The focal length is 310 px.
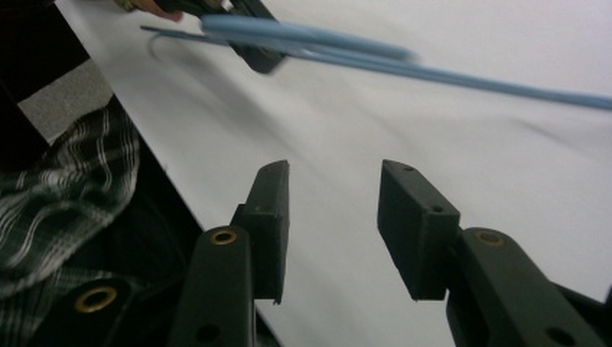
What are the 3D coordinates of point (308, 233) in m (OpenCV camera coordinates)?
(0.002, 0.037, 0.193)

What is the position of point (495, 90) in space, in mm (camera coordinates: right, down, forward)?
(140, -61, 230)

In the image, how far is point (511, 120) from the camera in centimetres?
21.6

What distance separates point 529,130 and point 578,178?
0.133 feet

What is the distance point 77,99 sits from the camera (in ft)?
3.952

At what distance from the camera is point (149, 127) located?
0.250 meters

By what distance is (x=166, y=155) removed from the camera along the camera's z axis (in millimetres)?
235

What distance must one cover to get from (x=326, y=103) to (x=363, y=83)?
0.034 m

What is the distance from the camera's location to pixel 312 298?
0.174 metres

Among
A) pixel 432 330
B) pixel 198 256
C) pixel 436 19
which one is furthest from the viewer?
pixel 436 19

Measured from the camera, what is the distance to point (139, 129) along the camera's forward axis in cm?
25.0

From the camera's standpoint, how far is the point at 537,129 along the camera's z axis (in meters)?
0.210

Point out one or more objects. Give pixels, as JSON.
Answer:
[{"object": "hanger", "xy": [374, 55]}]

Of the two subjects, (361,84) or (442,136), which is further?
(361,84)

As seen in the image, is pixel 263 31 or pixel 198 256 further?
pixel 263 31

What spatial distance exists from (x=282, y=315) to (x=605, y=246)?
0.591 feet

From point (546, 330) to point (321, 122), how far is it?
0.198m

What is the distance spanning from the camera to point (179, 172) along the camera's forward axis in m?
0.226
